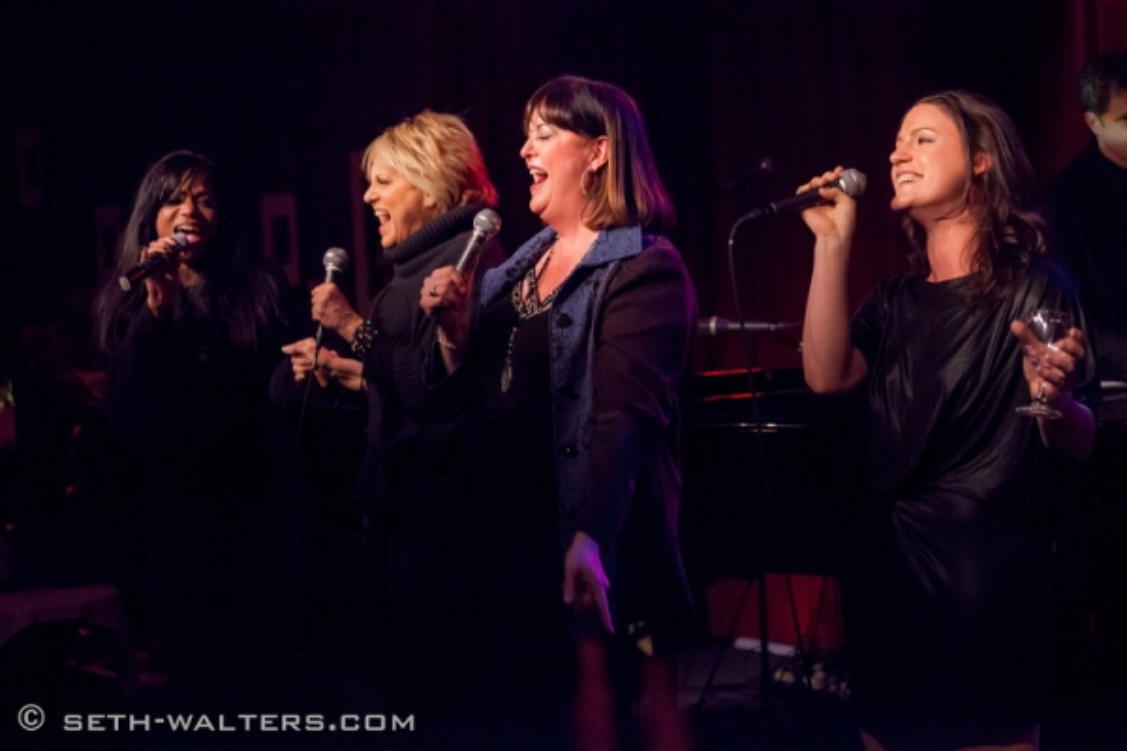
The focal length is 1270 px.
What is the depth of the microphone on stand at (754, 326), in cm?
394.6
